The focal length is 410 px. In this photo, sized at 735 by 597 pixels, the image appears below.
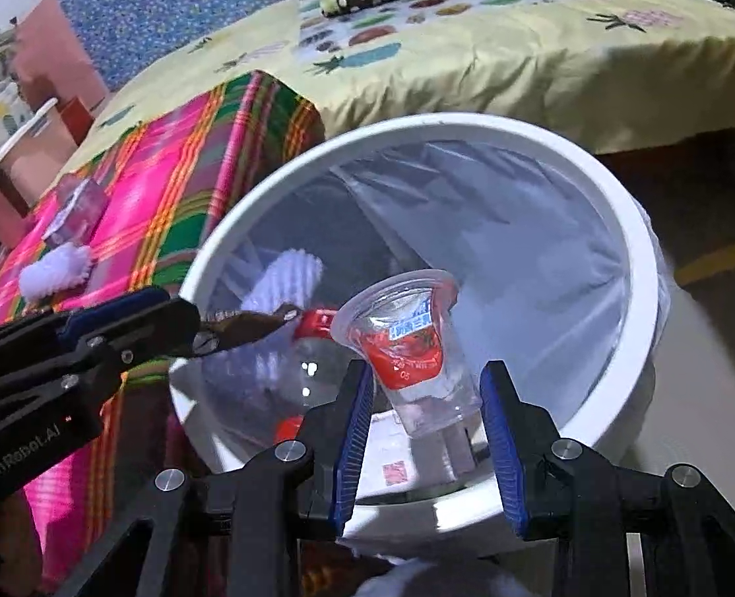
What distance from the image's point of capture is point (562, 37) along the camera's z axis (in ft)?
1.50

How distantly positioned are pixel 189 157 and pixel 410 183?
22.7 cm

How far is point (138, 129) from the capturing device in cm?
46.6

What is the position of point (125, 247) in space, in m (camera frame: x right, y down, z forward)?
(-0.205, -0.039, 0.296)

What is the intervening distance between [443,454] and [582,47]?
0.56m

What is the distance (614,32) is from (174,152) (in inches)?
24.68

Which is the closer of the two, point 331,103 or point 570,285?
point 570,285

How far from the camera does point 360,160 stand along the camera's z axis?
0.27m

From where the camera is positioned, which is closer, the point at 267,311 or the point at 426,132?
the point at 267,311

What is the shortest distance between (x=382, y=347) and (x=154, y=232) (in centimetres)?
25.2

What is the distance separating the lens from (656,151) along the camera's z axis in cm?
54.0

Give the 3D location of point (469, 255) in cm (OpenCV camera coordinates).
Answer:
(7.5, -3.2, 29.3)

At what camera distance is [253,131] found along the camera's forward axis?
0.37 m

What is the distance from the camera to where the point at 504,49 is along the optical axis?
1.547ft

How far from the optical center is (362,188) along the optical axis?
0.28 meters

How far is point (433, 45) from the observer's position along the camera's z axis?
53.9 centimetres

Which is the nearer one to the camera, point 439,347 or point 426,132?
point 439,347
